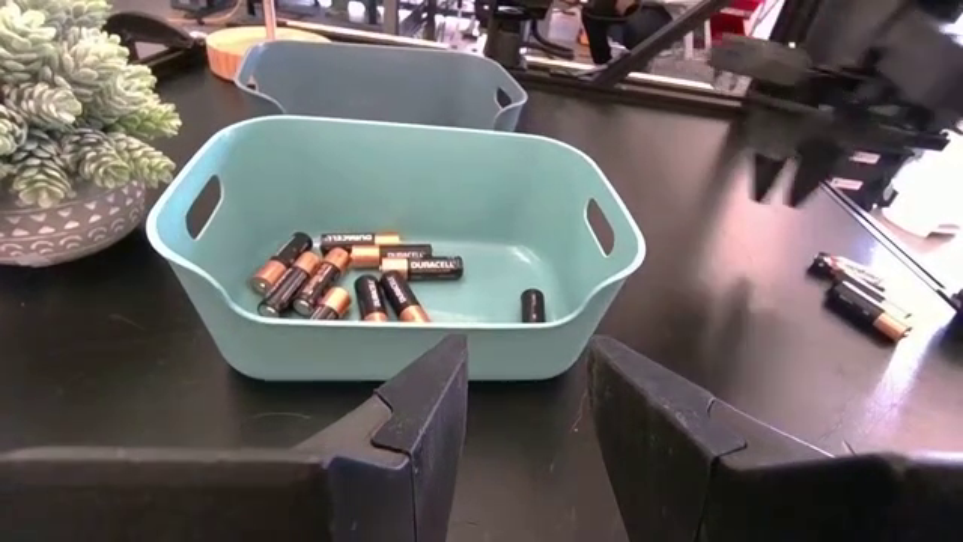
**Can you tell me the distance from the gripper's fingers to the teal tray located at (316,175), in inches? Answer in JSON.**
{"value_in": 10}

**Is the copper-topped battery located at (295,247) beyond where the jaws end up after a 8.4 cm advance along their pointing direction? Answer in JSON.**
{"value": true}

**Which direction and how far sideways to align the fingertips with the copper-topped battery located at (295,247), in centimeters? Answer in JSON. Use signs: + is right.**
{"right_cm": -14}

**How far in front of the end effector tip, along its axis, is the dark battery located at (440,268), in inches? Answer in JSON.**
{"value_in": 8}

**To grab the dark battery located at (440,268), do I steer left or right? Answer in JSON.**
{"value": "left"}

